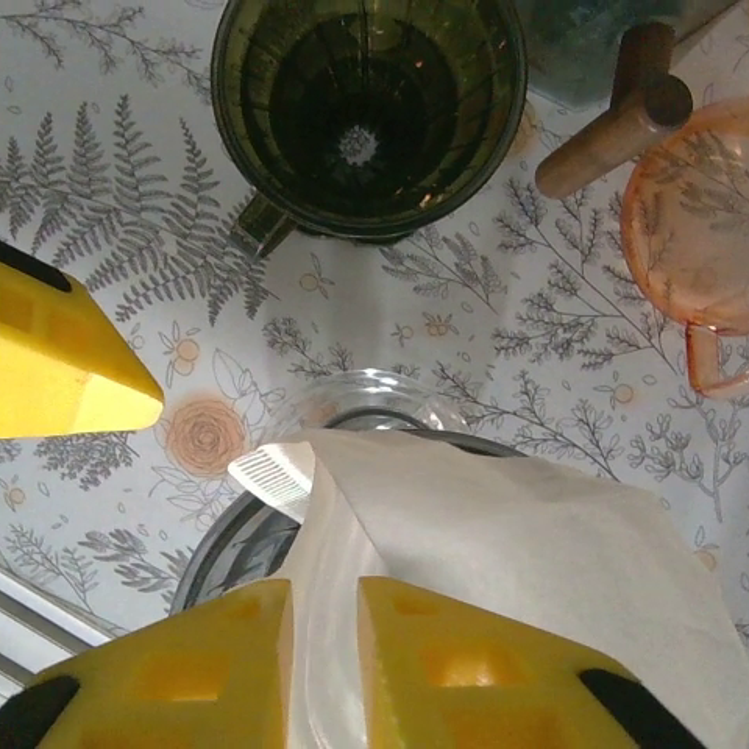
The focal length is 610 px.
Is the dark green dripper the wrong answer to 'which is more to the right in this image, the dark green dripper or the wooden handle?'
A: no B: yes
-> B
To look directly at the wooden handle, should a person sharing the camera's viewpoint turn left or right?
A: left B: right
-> B
